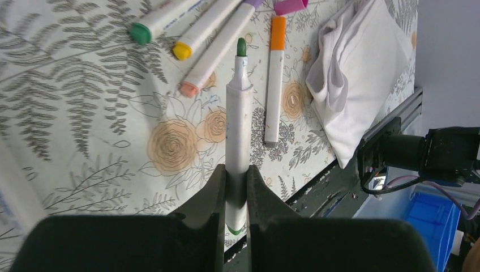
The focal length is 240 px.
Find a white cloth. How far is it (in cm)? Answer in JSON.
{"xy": [357, 68], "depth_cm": 31.2}
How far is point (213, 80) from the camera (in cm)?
19.2
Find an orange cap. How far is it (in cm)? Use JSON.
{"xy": [279, 22], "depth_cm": 22.5}
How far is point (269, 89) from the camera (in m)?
0.234
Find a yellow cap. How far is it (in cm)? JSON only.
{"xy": [182, 50], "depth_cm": 16.2}
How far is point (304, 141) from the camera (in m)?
0.291
